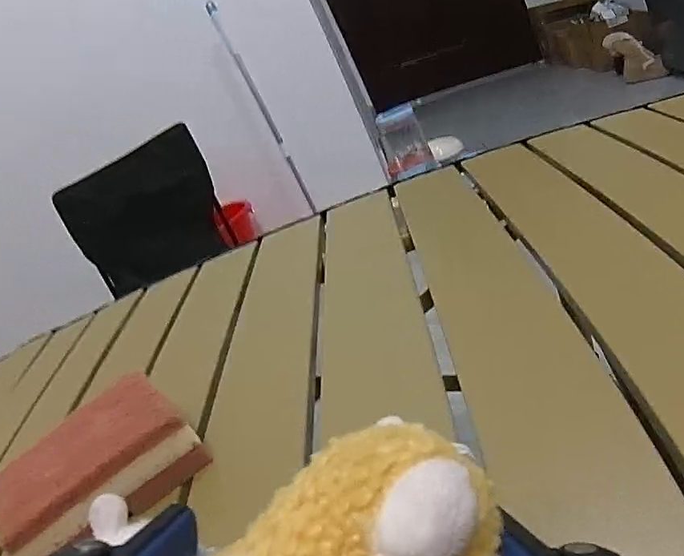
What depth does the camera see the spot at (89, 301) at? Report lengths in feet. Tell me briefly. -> The spot at (89, 301) sits about 6.0ft away.
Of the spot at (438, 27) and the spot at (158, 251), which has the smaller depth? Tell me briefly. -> The spot at (158, 251) is closer.
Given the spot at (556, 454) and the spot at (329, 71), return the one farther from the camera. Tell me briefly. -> Farther: the spot at (329, 71)
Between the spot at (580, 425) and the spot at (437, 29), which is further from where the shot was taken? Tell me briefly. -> Farther: the spot at (437, 29)
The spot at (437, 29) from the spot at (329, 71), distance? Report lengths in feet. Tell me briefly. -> My estimate is 7.8ft.
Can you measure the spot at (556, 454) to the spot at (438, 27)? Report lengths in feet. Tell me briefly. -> Roughly 12.7ft.
